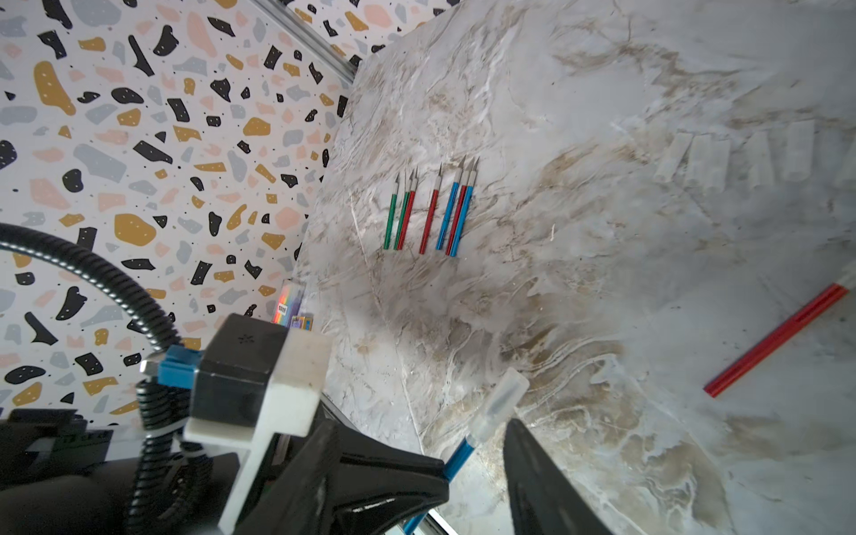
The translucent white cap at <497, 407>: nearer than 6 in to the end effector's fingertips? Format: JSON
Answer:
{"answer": true}
